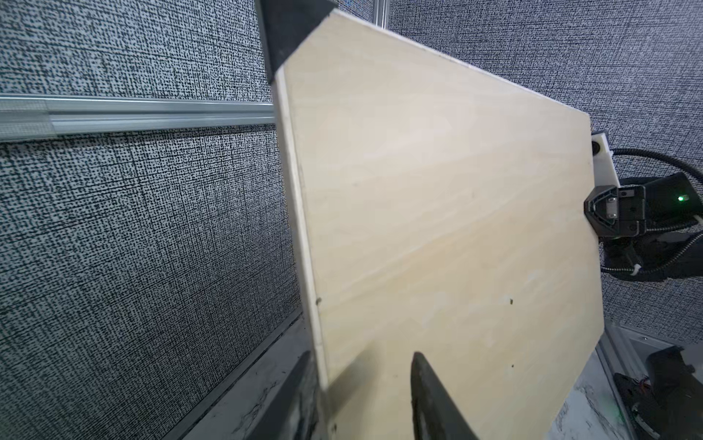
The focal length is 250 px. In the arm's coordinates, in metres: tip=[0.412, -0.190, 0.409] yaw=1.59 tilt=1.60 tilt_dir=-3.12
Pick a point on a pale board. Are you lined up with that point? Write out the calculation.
Pale board: at (438, 165)
Where the gripper would land if it went straight down: (358, 362)
Offset right in the picture: about 0.038 m
Offset up in the picture: about 0.064 m
Picture right, in the arm's axes = (cos(yaw), sin(yaw)) = (cos(1.59), sin(1.59)) = (-0.019, 1.000)
Picture up, in the arm's axes = (-sin(yaw), cos(yaw)) = (-1.000, -0.019)
Move = offset right * picture right + offset up * picture up = 0.038 * (-0.019, 1.000) + 0.064 * (-1.000, -0.019) = (-0.065, 0.037) m
Goal = tip + move = (0.412, -0.190) + (-0.065, 0.037) = (0.347, -0.153) m
Length of the move = sqrt((-0.065)^2 + 0.037^2) = 0.075 m
Lined up (within 0.02 m)? 0.075 >= 0.02, so no
